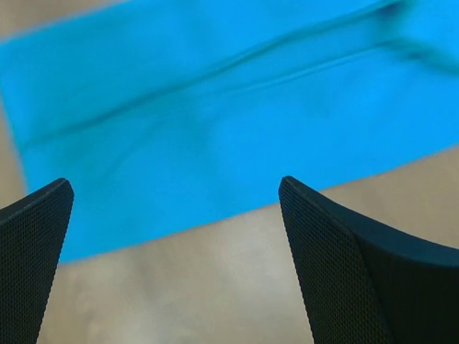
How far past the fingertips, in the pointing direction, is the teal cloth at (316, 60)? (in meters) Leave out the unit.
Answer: 0.193
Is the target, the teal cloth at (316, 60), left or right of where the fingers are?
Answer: right
